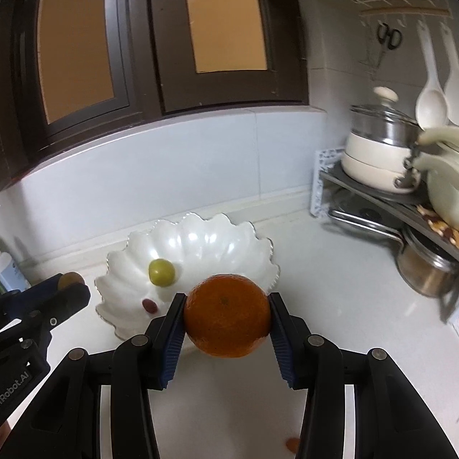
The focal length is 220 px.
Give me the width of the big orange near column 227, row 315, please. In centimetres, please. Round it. 4 cm
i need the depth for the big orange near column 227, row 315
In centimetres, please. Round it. 9 cm
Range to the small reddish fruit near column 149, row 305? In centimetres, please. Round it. 32 cm
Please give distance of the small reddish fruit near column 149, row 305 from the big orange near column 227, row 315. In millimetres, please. 267 mm
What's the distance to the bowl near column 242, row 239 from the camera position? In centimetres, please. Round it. 39 cm
